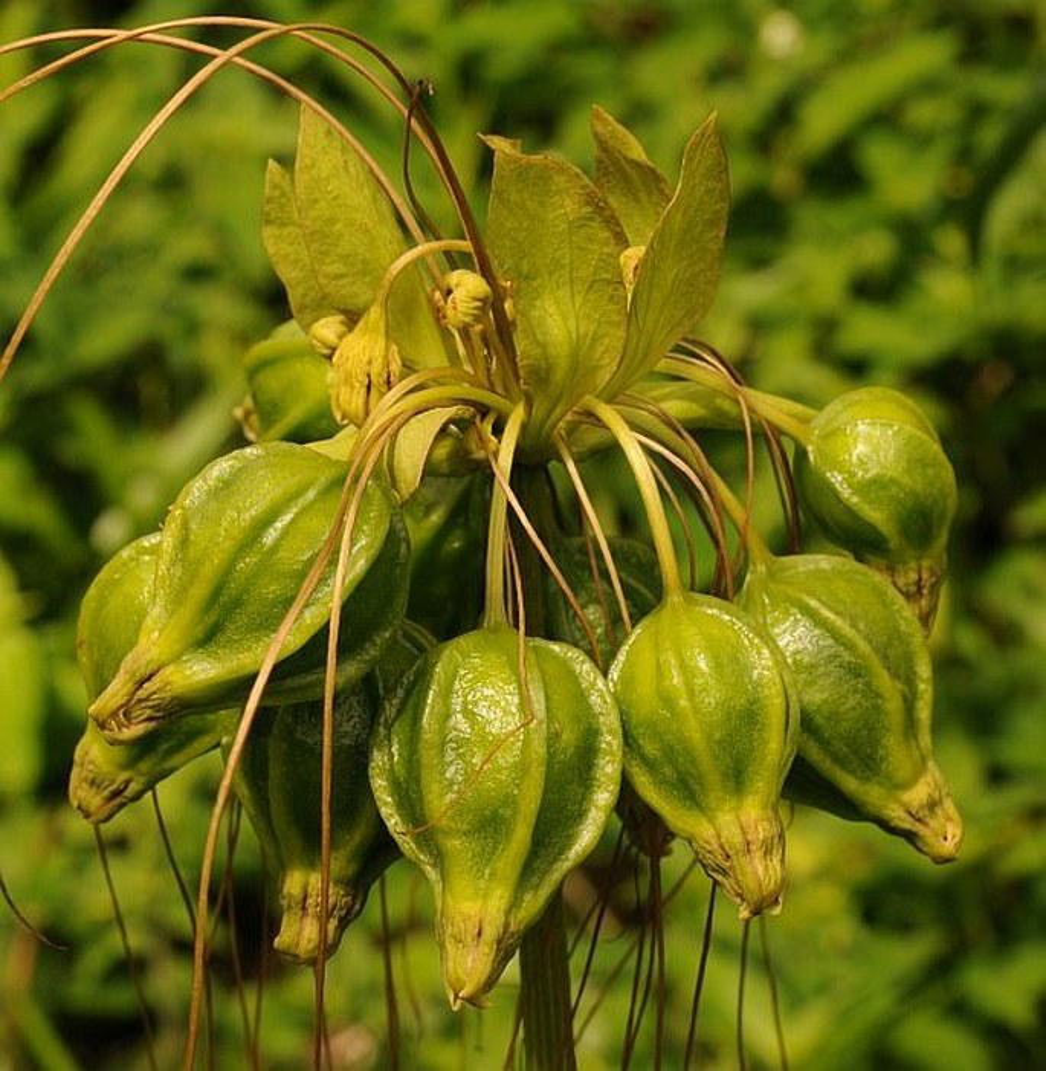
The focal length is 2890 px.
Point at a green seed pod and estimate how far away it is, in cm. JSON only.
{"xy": [497, 786], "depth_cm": 31.6}
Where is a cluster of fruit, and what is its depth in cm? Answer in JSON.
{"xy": [504, 575], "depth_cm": 35.6}
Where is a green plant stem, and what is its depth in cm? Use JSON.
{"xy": [500, 526], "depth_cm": 33.2}
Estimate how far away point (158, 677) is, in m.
0.31
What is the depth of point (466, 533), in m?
0.36
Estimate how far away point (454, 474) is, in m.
0.35
